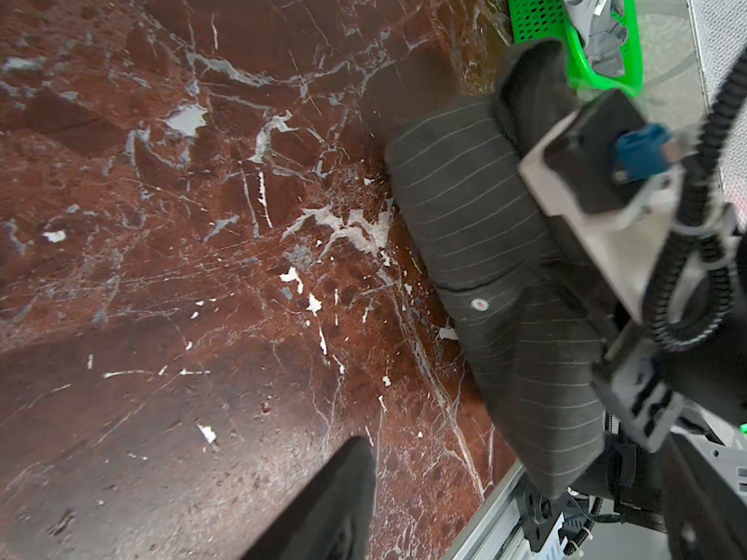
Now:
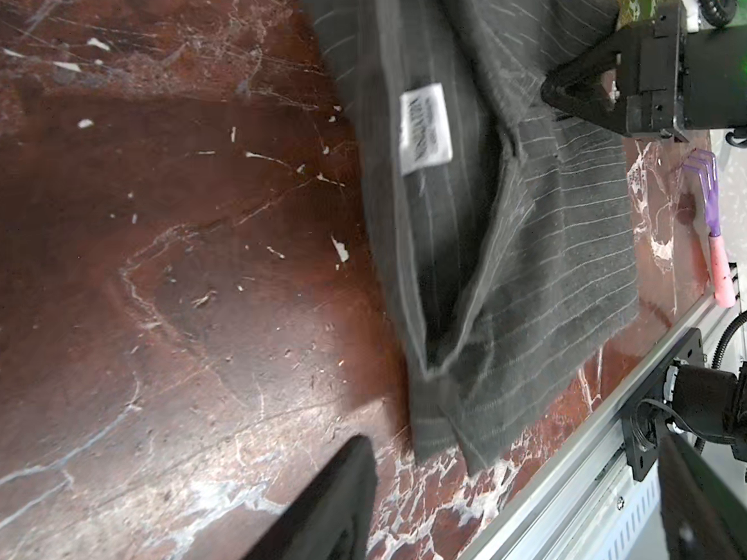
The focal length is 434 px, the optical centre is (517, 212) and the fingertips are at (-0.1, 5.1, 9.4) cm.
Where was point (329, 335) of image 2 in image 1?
[196, 516]
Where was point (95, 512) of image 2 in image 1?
out of view
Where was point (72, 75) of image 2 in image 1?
out of view
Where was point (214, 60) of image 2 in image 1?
[68, 300]
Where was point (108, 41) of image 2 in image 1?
out of view
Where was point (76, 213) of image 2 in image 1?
out of view
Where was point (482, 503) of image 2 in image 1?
out of view
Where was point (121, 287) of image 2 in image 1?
out of view
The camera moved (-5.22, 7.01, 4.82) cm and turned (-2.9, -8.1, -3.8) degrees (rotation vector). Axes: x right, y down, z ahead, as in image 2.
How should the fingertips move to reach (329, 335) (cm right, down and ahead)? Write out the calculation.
Same point in image 1: (196, 516)
Lens distortion: small, but non-square pixels can throw off triangulation
Estimated depth ≈ 20.0 cm
Right of the camera ≈ -8.7 cm
Down from the camera ≈ 5.3 cm
Offset = (right, down, depth) - fingertips = (-8.7, 5.3, 20.0) - (-0.1, 5.1, 9.4) = (-8.6, 0.2, 10.6) cm
Between the fingers? no
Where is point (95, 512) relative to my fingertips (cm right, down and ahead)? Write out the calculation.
Same point in image 1: out of view, so can't triangulate
Estimated depth ≈ 14.0 cm
Right of the camera ≈ -13.7 cm
Down from the camera ≈ 9.1 cm
Offset = (right, down, depth) - fingertips = (-13.7, 9.1, 14.0) - (-0.1, 5.1, 9.4) = (-13.6, 4.0, 4.6) cm
Between the fingers? no
